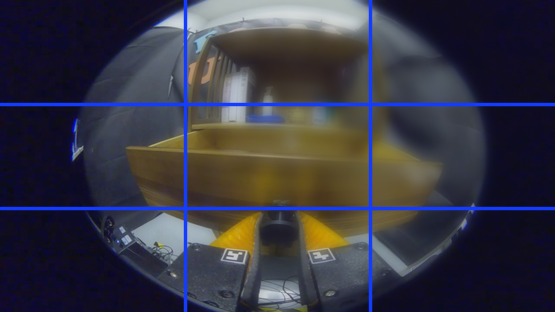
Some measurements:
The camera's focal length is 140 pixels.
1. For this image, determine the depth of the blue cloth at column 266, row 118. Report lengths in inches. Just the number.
20.3
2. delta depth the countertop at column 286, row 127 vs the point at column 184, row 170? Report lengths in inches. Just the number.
7.6
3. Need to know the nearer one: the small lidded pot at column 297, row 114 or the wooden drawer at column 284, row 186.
wooden drawer
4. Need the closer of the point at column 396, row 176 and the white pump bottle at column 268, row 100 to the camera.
point at column 396, row 176
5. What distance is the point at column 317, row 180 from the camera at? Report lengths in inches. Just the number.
5.3
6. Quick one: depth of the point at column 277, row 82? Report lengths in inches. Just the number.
23.3
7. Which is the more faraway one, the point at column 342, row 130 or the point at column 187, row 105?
point at column 187, row 105
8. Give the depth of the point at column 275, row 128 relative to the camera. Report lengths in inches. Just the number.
12.7
